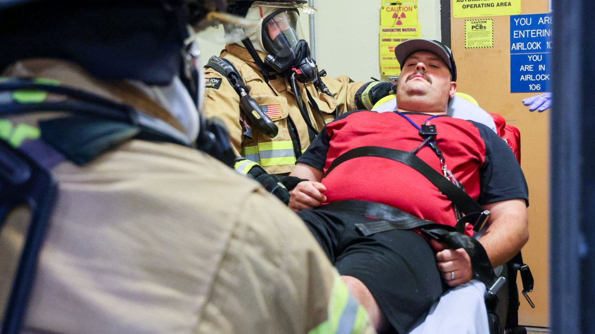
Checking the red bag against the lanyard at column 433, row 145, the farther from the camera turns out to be the red bag.
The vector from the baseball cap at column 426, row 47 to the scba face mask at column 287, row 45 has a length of 0.5 meters.
